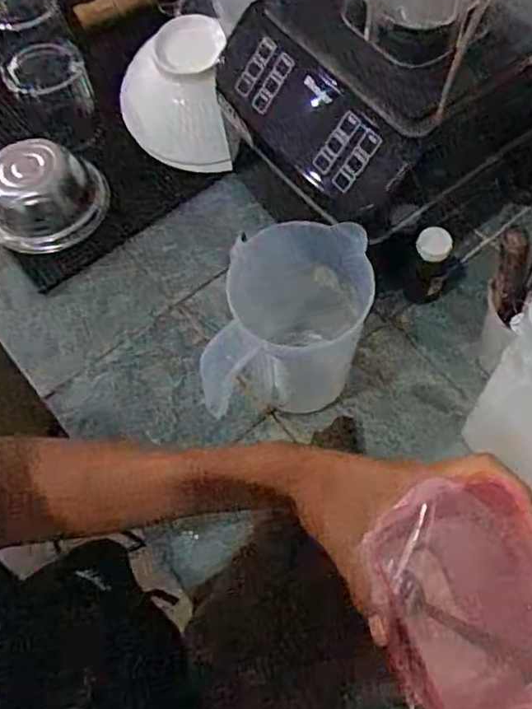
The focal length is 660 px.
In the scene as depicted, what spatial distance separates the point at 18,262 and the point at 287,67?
1.148 feet

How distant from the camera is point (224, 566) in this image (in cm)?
56.9

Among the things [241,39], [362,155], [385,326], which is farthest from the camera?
[385,326]

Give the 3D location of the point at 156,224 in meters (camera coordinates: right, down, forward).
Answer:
(-0.117, -0.141, 0.715)

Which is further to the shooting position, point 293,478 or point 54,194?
point 54,194

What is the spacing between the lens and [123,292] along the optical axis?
0.681 metres

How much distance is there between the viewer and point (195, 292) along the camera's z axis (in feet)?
2.219

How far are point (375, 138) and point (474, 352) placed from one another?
239 millimetres

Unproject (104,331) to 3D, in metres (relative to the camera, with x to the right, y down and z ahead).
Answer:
(-0.158, -0.024, 0.666)

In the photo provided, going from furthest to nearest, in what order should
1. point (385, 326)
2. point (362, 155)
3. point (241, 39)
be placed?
1. point (385, 326)
2. point (241, 39)
3. point (362, 155)

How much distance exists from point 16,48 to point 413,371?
561 millimetres

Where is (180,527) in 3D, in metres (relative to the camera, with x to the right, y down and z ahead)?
(-0.071, 0.146, 0.584)

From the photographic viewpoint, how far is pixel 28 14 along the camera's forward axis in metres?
0.737

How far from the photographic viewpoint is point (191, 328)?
663 mm

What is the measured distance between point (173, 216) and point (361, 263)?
27.0 centimetres

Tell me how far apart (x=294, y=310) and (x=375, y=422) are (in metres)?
0.134

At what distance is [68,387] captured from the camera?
650mm

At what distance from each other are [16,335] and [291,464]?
382 millimetres

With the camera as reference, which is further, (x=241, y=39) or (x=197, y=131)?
(x=197, y=131)

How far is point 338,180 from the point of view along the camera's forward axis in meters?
0.533

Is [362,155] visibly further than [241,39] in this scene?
No

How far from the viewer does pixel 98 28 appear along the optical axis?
2.729 ft

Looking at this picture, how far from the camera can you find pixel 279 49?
1.797 feet
